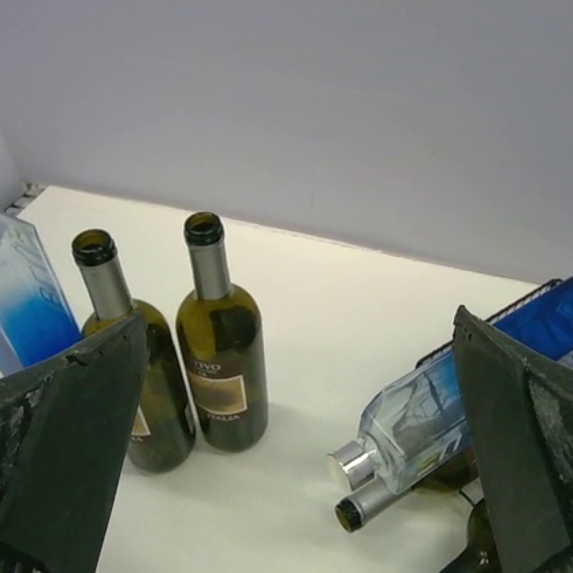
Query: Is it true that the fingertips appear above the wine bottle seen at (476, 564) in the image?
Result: Yes.
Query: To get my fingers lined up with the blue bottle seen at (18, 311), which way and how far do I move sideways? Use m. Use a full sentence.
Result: Lining my fingers up with the blue bottle seen at (18, 311) takes a sideways move of 0.235 metres to the left.
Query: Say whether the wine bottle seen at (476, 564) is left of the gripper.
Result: no
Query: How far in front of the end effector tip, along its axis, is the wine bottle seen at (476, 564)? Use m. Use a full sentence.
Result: In the pointing direction, the distance still to close between the jaws and the wine bottle seen at (476, 564) is 0.009 metres.
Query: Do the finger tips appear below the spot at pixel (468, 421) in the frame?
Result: No.
